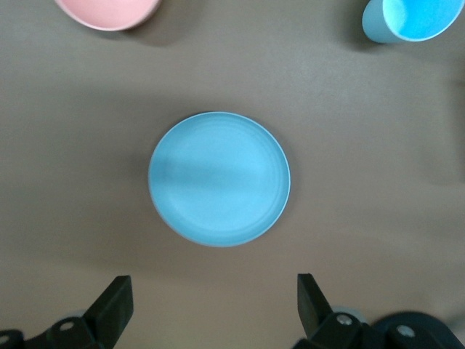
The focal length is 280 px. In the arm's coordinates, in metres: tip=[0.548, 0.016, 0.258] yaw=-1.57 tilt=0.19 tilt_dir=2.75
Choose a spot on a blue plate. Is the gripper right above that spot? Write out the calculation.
Blue plate: pixel (220, 176)
Where the gripper would land: (237, 165)
Error right in the image: about -0.026 m
Error up in the image: about -0.016 m
Image right, in the arm's axes = (cos(yaw), sin(yaw)) = (cos(-1.57), sin(-1.57)) = (0.001, -1.000)
Image up, in the arm's axes = (-sin(yaw), cos(yaw)) = (1.000, 0.001)
Move = error right * image right + error up * image up = -0.026 * (0.001, -1.000) + (-0.016) * (1.000, 0.001) = (-0.016, 0.026) m
Goal = tip + move = (0.548, 0.016) + (-0.016, 0.026) = (0.532, 0.042) m
Length of the move = sqrt((-0.016)^2 + 0.026^2) = 0.031 m
Lined up (within 0.02 m)? 0.031 >= 0.02, so no
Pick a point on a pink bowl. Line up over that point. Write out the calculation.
Pink bowl: pixel (102, 14)
Where the gripper would land: (237, 165)
Error right in the image: about -0.166 m
Error up in the image: about 0.199 m
Image right, in the arm's axes = (cos(yaw), sin(yaw)) = (cos(-1.57), sin(-1.57)) = (0.001, -1.000)
Image up, in the arm's axes = (-sin(yaw), cos(yaw)) = (1.000, 0.001)
Move = error right * image right + error up * image up = -0.166 * (0.001, -1.000) + 0.199 * (1.000, 0.001) = (0.199, 0.166) m
Goal = tip + move = (0.548, 0.016) + (0.199, 0.166) = (0.747, 0.182) m
Length of the move = sqrt(0.199^2 + 0.166^2) = 0.259 m
Lined up before moving (within 0.02 m)? 0.259 >= 0.02, so no
